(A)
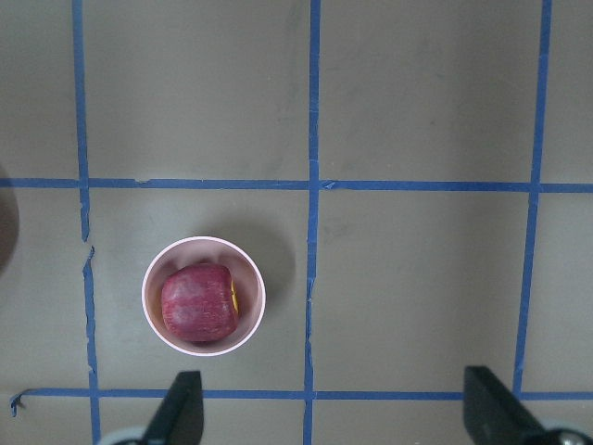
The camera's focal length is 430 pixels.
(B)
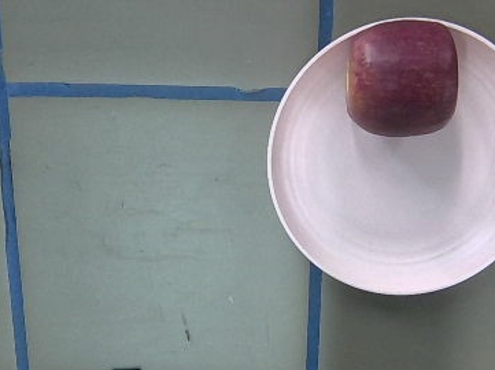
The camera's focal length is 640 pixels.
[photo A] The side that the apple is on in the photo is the left.
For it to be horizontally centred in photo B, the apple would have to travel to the left.
